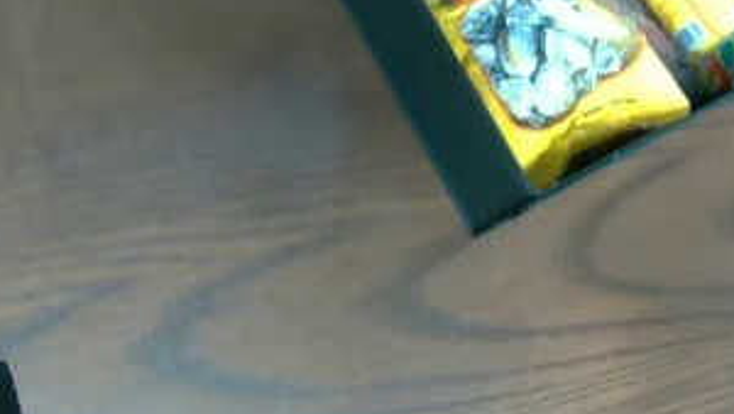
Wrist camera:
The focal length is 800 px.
the point at <57, 106> depth from viewpoint: 38 centimeters
the point at <713, 324> depth value: 41 centimeters
the point at <404, 376> camera distance: 38 centimeters
the point at <661, 353> depth (from camera): 41 centimeters
the point at <475, 219> camera range: 39 centimeters
camera depth of the point at <691, 94>: 41 centimeters
line length the point at <475, 219> to the point at <661, 353>: 12 centimeters
